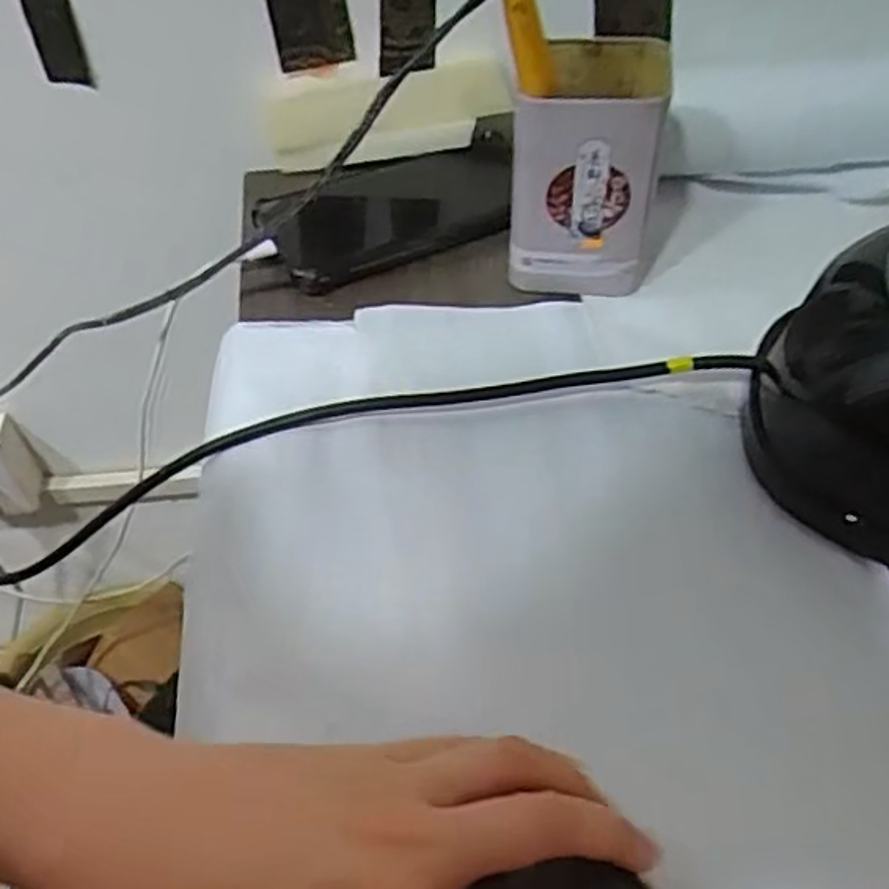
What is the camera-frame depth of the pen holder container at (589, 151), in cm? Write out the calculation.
Edge pixels: (595, 37), (581, 294)
True span across the line of sight ≈ 13.5 cm
Span in pixels = √((595 − 581)² + (294 − 37)²) = 257 px
Focal length ≈ 900 px
Distance from the camera = focal length × true span ÷ span in pixels = 900 × 13.5 ÷ 257 = 47.3 cm
